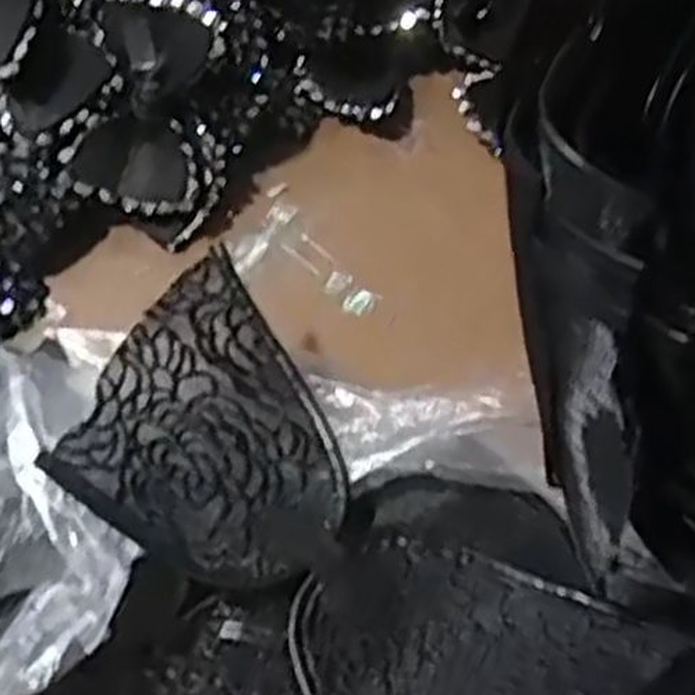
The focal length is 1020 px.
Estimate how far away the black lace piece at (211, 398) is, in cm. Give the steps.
Endpoints: (227, 250), (46, 473)
Real size ≈ 9.7 cm
Size in pixels = √((227 - 46)² + (473 - 250)²) = 287 px
Depth = focal length × real size / size in pixels = 1020 × 9.7 / 287 = 34.5 cm
